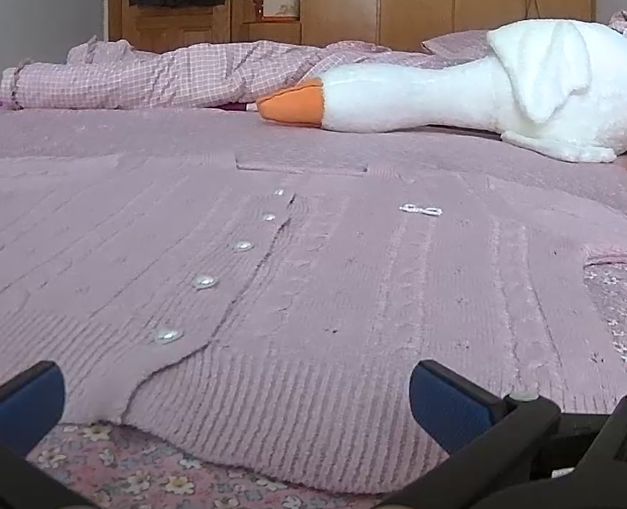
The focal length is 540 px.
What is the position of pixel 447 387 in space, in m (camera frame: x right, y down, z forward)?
(0.030, 0.029, 0.115)

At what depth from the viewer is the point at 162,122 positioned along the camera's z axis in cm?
93.2

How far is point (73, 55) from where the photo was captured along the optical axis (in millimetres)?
1466

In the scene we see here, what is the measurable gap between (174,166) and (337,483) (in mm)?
499

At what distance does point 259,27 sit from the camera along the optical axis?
9.337 ft

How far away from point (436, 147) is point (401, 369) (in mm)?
659

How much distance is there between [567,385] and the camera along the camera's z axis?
0.683 ft

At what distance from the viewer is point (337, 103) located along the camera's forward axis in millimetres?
883

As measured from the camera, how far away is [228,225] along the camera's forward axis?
0.412 m

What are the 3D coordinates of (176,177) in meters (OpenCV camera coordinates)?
(-0.143, -0.081, 0.548)

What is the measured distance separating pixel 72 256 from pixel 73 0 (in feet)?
10.207

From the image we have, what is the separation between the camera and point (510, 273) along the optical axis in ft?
1.066

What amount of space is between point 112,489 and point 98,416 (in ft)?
0.128

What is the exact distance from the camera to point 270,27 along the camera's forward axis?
2.820m

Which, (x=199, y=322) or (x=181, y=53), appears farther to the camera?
(x=181, y=53)

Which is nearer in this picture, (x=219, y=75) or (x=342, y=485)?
(x=342, y=485)

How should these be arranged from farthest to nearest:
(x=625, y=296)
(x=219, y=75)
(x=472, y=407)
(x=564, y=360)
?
1. (x=219, y=75)
2. (x=625, y=296)
3. (x=564, y=360)
4. (x=472, y=407)

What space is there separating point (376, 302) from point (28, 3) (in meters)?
2.902

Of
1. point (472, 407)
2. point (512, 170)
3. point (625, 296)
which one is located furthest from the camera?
point (512, 170)

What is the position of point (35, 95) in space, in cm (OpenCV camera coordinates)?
(-61.1, -35.8, 104.7)

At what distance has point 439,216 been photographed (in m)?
0.434

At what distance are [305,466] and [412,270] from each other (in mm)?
185

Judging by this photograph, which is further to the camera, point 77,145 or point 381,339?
point 77,145
